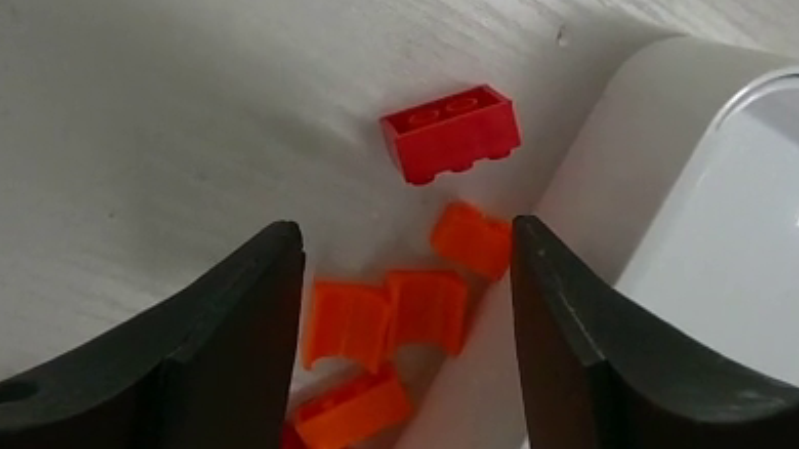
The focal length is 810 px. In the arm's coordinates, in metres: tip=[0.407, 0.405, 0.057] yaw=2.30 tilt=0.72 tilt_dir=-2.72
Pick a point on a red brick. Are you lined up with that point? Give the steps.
Red brick: at (451, 132)
Where the gripper would land, going straight down: (383, 204)
Gap right in the image ≈ 0.013 m
Gap up in the image ≈ 0.016 m
Image right, in the arm's axes = (cos(yaw), sin(yaw)) = (cos(2.30), sin(2.30)) = (-0.666, 0.746)
Image up, in the arm's axes = (-sin(yaw), cos(yaw)) = (-0.746, -0.666)
Move = gap right × image right + gap up × image up = 0.013 × (-0.666, 0.746) + 0.016 × (-0.746, -0.666) = (-0.021, -0.001) m
Target = tip + move = (0.407, 0.405) + (-0.021, -0.001) = (0.386, 0.404) m
Distance to move = √((-0.021)² + (-0.001)²) = 0.021 m
Lined up (within 0.02 m)? 0.021 ≥ 0.02, so no
